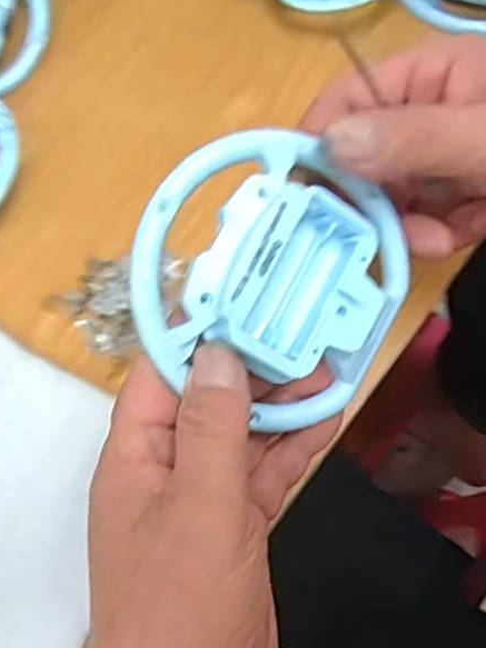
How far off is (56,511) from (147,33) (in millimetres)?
284

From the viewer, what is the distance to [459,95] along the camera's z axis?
0.247 meters

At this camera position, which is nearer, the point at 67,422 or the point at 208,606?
the point at 208,606

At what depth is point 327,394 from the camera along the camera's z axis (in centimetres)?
24.6

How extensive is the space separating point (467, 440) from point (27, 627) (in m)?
0.705

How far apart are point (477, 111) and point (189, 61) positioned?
0.738 ft

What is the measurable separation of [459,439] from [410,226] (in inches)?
26.42

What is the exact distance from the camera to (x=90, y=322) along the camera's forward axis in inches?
12.70

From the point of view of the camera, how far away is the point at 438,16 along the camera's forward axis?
1.295ft

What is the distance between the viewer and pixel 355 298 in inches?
9.14

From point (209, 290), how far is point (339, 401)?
0.066 m

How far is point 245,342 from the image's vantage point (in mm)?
215

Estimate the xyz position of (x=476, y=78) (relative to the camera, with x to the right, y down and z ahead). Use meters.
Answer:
(0.081, -0.084, 0.244)

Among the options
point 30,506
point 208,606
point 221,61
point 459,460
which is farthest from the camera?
point 459,460

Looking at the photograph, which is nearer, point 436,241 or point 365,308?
point 365,308

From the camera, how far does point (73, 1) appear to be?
40.5 cm

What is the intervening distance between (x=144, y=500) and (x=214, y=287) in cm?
7.3

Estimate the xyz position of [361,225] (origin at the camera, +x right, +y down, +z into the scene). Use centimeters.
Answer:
(4.0, -3.3, 23.3)

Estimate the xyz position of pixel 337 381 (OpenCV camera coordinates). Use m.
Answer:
(0.035, 0.022, 0.247)

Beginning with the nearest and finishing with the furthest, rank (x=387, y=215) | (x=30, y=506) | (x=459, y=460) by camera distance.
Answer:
1. (x=387, y=215)
2. (x=30, y=506)
3. (x=459, y=460)

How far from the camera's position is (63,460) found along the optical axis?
295mm

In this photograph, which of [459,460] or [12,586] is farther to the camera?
[459,460]

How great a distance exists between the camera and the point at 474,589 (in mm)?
331
